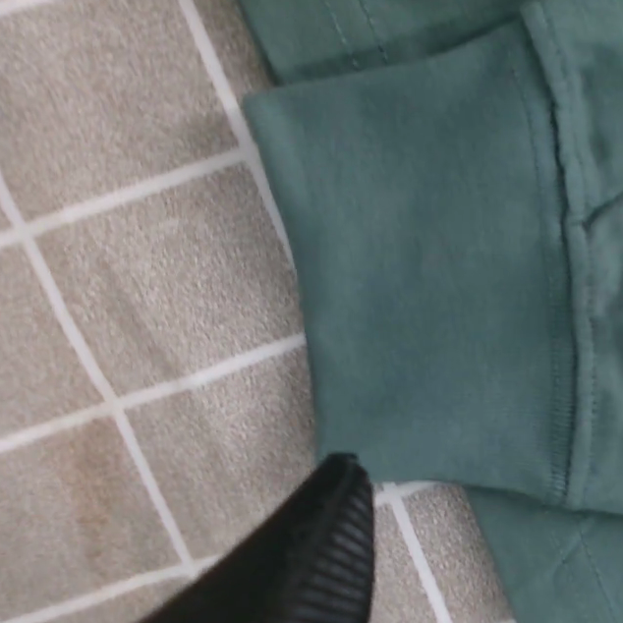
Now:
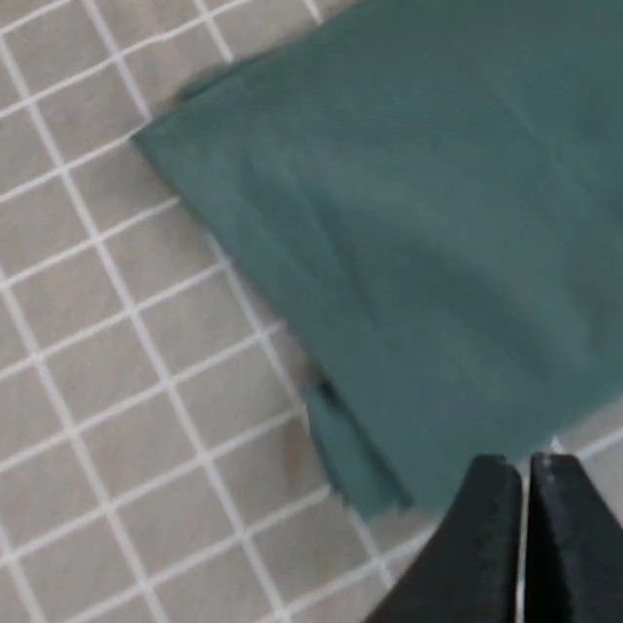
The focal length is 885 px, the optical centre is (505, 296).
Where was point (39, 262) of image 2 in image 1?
out of view
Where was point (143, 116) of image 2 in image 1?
out of view
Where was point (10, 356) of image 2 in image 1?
out of view
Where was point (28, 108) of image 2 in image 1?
out of view
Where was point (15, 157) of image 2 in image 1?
out of view
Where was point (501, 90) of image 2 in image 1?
out of view
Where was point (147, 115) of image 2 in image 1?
out of view
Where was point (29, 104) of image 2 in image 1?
out of view
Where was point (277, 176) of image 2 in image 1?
out of view
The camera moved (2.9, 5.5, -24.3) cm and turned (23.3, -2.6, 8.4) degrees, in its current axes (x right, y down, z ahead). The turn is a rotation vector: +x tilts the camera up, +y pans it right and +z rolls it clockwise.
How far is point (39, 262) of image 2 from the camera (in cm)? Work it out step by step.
In image 1: out of view, so can't triangulate
Depth by eye ≈ 42.2 cm
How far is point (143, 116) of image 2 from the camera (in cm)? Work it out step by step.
In image 1: out of view, so can't triangulate
Depth by eye ≈ 43.5 cm
